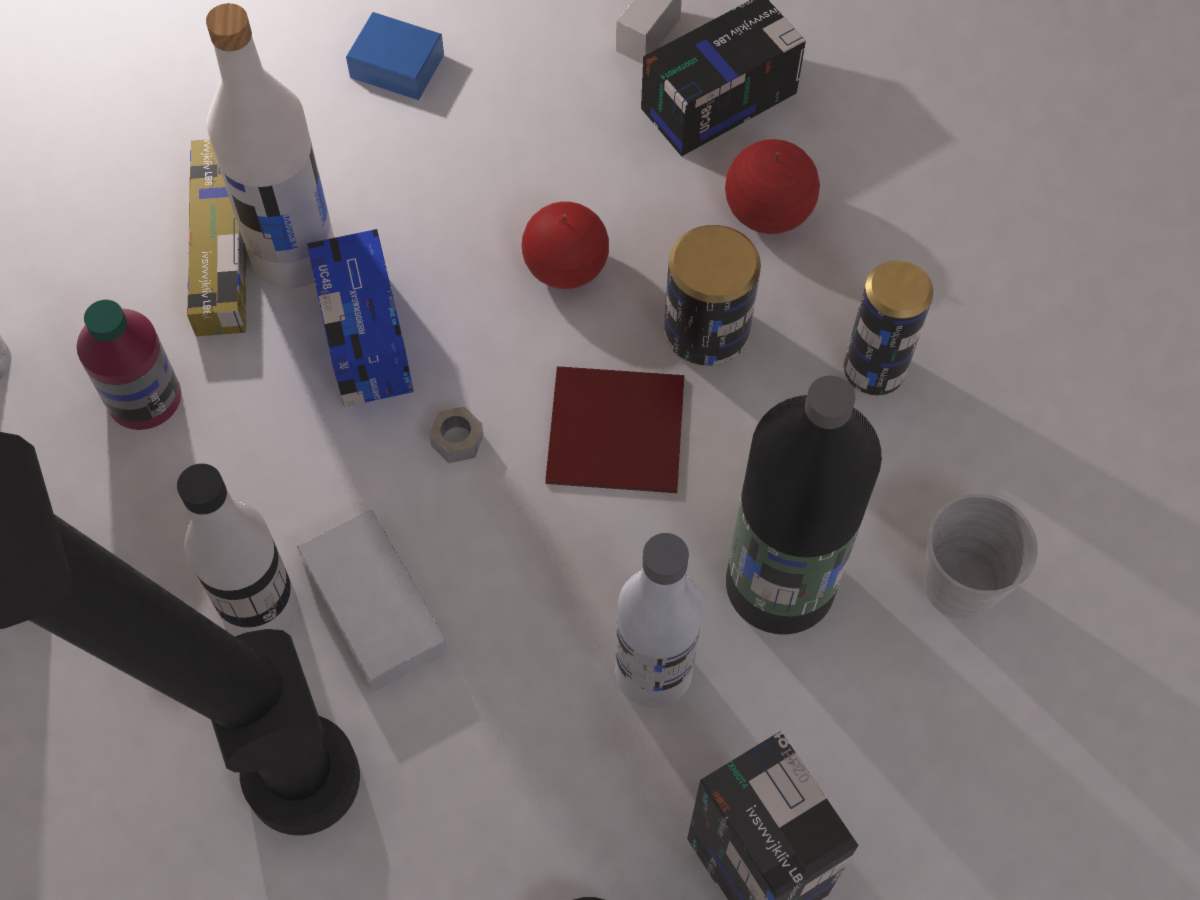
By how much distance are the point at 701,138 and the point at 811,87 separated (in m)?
0.126

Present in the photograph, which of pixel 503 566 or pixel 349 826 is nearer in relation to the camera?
pixel 349 826

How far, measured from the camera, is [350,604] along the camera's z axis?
1.288 meters

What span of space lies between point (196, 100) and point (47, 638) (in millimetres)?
530

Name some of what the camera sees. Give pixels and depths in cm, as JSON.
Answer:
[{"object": "box", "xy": [213, 250], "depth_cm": 142.4}]

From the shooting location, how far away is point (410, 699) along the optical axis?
128.3 centimetres

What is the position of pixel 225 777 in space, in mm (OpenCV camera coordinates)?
(-282, 247, 1255)

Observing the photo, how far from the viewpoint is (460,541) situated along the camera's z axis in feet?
4.405

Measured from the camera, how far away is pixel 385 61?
59.92 inches

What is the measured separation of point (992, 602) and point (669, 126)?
20.71 inches

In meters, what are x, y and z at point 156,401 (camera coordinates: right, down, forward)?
(-0.362, -0.040, 1.359)

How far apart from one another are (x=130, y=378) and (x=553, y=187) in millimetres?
417

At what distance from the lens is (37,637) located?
130.4 cm

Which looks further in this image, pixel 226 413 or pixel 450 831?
pixel 226 413

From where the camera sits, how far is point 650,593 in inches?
43.98

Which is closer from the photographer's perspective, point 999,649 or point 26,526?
point 26,526

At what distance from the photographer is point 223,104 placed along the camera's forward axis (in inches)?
49.59

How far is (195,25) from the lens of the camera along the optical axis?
1580mm
